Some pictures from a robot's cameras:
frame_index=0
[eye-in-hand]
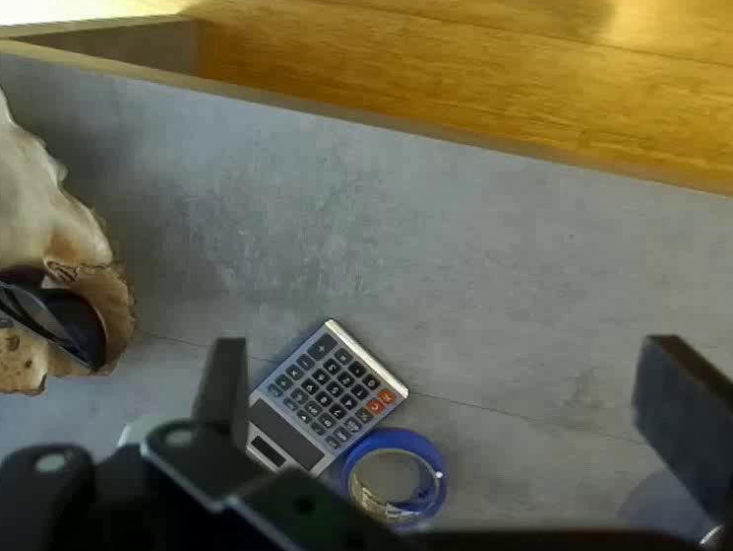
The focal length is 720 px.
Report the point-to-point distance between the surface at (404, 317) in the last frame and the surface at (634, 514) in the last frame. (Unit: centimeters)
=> My estimate is 28.0 cm.
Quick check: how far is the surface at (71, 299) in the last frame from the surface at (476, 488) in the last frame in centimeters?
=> My estimate is 39.8 cm.
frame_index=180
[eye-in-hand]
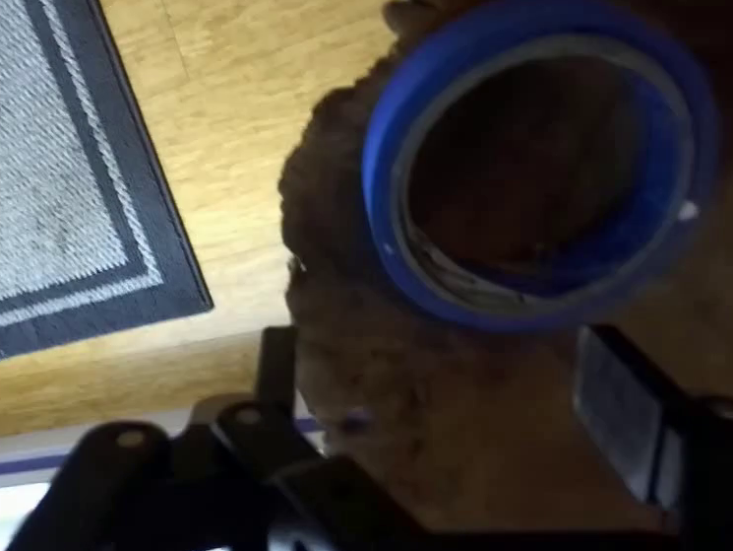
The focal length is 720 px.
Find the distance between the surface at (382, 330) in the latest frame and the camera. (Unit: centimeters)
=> About 23.9 cm from the camera.
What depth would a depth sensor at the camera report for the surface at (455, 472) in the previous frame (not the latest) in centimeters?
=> I'd say 66.6 cm.
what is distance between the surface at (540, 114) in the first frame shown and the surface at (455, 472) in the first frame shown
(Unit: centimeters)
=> Best guess: 79.4 cm.
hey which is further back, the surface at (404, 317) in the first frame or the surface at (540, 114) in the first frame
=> The surface at (540, 114) in the first frame is deeper.
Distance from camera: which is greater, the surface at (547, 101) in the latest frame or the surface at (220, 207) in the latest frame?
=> It's the surface at (220, 207) in the latest frame.
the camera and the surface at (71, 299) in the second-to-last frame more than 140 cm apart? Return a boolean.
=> False
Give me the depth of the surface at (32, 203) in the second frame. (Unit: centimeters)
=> Estimated at 126.2 cm.
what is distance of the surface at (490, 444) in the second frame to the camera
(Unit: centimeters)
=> The camera is 25.2 cm from the surface at (490, 444) in the second frame.
